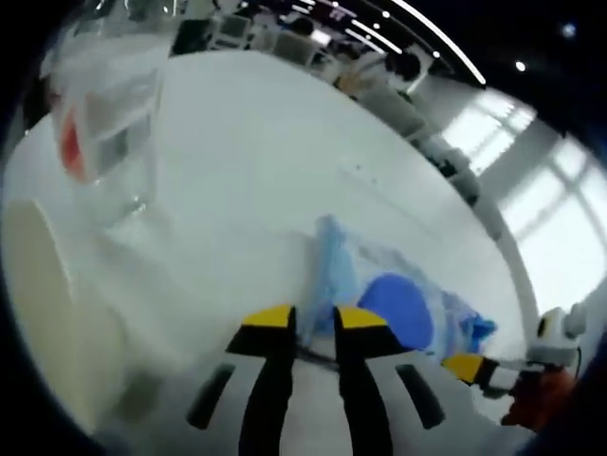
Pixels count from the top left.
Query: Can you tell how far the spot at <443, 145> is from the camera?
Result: 234.7 cm from the camera.
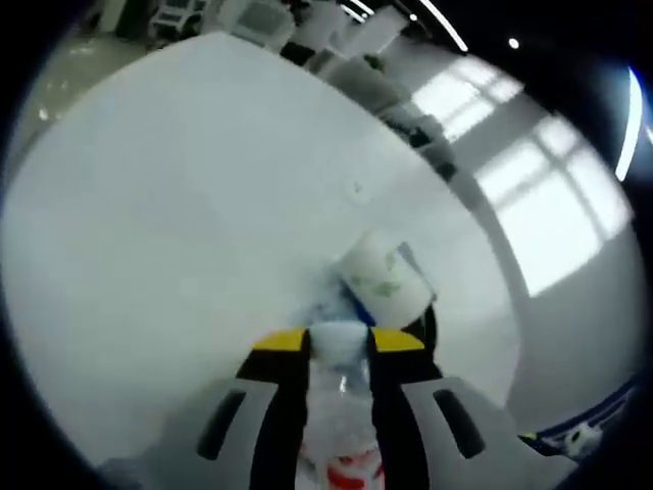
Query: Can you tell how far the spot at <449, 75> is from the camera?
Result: 255.4 cm from the camera.
